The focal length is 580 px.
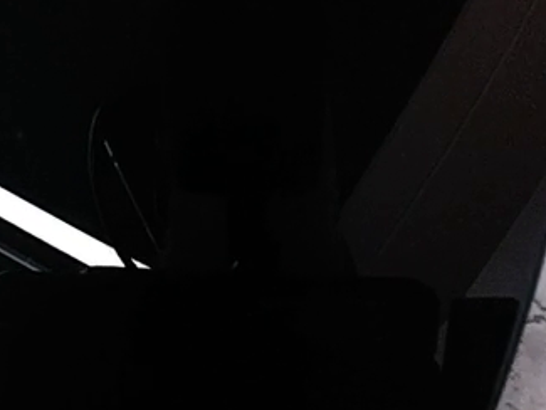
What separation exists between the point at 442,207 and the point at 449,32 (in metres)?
0.027

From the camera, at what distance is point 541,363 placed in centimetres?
9.6

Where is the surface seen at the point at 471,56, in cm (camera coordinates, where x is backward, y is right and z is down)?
(-8.4, 3.1, -2.3)

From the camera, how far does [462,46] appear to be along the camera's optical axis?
0.083m

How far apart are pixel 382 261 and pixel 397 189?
0.037 feet

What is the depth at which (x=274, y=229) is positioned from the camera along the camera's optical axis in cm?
8.3

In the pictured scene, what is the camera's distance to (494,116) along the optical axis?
8.6 cm

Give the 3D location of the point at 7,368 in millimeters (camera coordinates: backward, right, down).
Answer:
(-83, -42, 26)

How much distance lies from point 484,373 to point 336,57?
5.9 centimetres

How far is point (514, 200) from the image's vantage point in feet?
0.292

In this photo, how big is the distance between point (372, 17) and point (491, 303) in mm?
50

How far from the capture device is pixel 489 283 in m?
0.091

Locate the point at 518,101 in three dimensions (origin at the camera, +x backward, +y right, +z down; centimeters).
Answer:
(-8.6, 3.9, -1.6)

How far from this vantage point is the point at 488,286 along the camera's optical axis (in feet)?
0.298

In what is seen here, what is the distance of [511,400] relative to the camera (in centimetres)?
9.7

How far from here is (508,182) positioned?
0.289 ft
